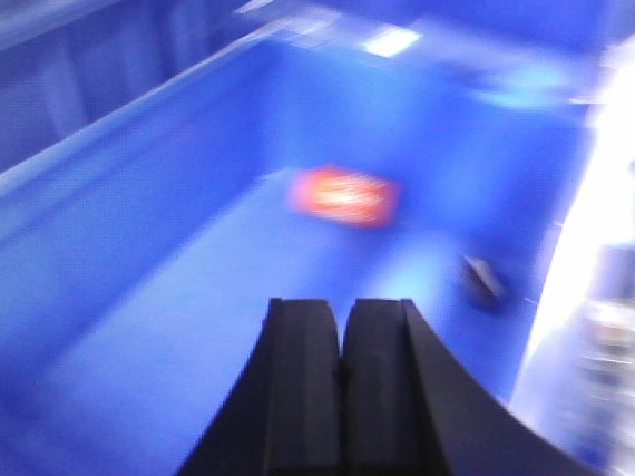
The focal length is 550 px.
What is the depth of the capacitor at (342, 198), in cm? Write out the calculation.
Physical size ≈ 5.3 cm
Opposite edges: (337, 222), (350, 171)
Size in the image = √((350 − 337)² + (222 − 171)²) = 53 px
Depth = focal length × physical size / size in the image = 550 × 5.3 / 53 = 55.0 cm
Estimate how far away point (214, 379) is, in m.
0.417
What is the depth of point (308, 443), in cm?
7.8
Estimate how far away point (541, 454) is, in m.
0.069
